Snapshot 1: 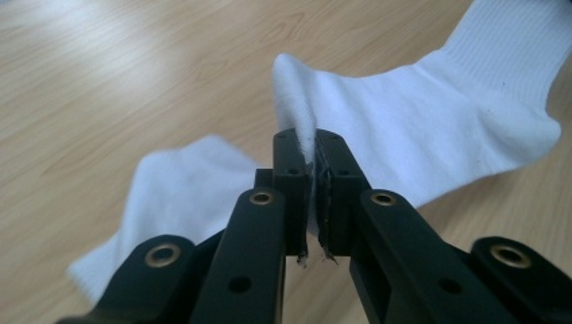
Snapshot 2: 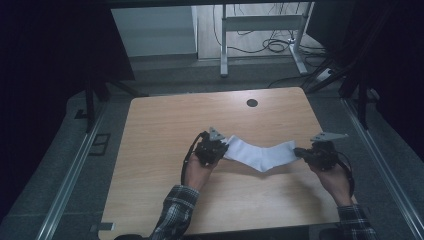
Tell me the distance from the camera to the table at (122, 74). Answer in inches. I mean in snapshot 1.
9.5 in.
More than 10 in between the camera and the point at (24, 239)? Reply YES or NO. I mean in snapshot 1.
NO.
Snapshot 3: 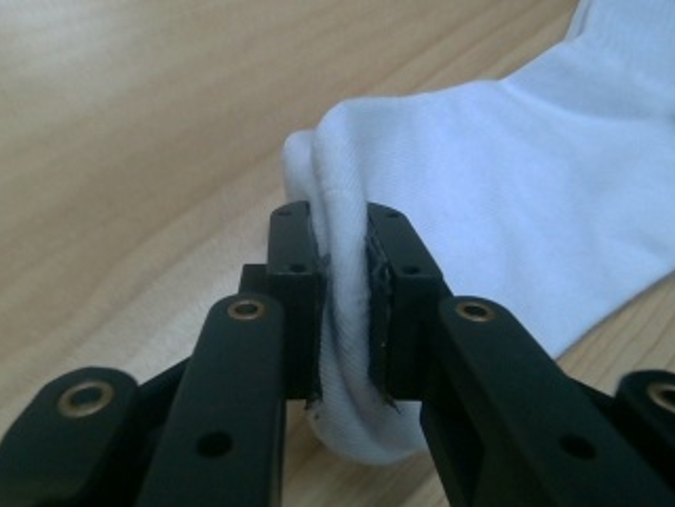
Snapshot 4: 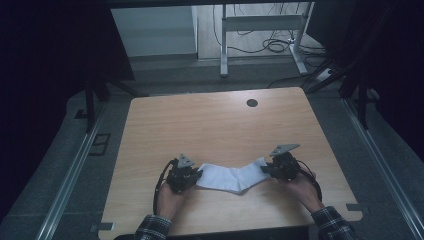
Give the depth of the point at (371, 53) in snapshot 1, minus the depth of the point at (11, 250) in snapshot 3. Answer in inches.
5.7 in.
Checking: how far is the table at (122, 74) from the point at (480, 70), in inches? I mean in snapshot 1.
10.5 in.
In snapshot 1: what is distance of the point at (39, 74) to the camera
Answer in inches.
9.4 in.
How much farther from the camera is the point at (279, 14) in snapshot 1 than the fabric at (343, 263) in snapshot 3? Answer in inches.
7.6 in.
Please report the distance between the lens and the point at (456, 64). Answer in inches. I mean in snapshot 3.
7.0 in.
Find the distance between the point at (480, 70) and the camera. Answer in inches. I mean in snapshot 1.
7.3 in.
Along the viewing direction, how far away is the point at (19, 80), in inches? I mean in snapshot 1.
9.2 in.
